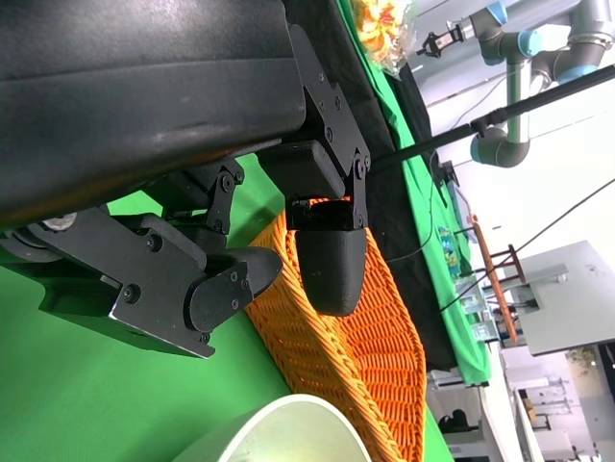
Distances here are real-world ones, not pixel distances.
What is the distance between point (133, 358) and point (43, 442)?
0.06 metres

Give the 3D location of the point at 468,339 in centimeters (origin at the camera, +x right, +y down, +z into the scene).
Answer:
(38.9, 27.0, 94.6)

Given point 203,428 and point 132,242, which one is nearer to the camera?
point 132,242

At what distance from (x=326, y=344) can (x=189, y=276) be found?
195 mm

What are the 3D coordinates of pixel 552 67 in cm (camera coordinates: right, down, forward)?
(86.4, -59.5, 135.4)

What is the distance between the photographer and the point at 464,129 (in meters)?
0.74

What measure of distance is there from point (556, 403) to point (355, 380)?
845.9cm

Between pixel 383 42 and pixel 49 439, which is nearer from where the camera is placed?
pixel 49 439

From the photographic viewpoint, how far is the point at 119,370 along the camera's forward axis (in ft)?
0.73

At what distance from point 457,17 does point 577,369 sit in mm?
7130

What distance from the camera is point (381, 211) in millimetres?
871

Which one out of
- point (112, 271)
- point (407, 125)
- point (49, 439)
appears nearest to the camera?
point (112, 271)

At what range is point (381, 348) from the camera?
0.47 metres

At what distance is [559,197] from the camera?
1.78 metres

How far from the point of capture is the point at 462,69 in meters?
1.59

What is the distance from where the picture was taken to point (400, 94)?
1023 mm

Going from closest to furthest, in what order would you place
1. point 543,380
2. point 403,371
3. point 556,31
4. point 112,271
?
point 112,271 < point 403,371 < point 556,31 < point 543,380

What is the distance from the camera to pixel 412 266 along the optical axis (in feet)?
2.98

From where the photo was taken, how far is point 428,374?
3.456 feet

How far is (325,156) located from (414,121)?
1035 mm

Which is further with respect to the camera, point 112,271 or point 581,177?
point 581,177

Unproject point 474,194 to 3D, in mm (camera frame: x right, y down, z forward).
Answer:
(799, -184, 1880)

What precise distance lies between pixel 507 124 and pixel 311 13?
2.917ft
